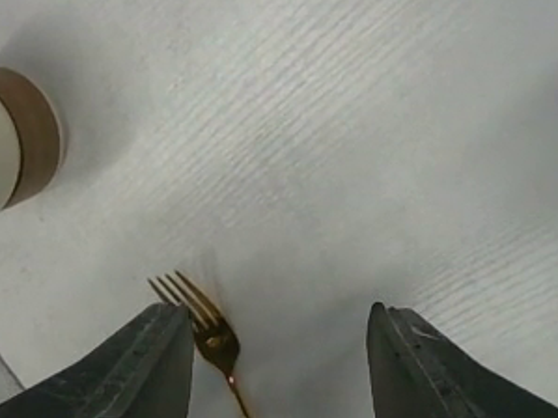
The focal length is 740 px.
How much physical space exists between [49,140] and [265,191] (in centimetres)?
10.7

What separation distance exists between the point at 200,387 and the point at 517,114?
0.21 meters

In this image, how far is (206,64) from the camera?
13.08 inches

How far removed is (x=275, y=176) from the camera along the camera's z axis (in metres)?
0.34

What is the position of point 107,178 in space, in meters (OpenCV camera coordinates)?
(-0.085, -0.015, 0.364)

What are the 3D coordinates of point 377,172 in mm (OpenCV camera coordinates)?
(43, -16, 321)

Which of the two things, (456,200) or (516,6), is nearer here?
(516,6)

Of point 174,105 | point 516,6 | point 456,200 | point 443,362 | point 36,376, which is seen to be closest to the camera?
point 443,362

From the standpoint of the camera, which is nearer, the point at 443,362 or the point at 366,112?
the point at 443,362

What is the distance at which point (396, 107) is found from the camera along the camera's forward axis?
31.2cm

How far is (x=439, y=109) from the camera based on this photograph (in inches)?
12.06

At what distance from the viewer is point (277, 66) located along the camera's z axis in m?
0.32

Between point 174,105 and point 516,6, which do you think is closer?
point 516,6

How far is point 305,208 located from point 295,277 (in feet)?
0.11

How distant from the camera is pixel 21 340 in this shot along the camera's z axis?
40.9 cm

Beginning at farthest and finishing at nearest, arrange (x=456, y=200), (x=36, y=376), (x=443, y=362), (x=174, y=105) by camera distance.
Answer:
(x=36, y=376) > (x=174, y=105) > (x=456, y=200) > (x=443, y=362)

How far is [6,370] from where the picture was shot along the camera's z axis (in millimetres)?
417

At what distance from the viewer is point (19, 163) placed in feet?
1.08

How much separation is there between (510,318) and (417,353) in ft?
0.75

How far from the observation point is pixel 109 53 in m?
0.35

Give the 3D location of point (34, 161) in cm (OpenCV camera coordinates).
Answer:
(-11.3, -2.2, 34.0)

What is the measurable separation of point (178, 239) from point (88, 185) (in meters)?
0.05

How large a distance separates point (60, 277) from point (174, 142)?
0.337 feet
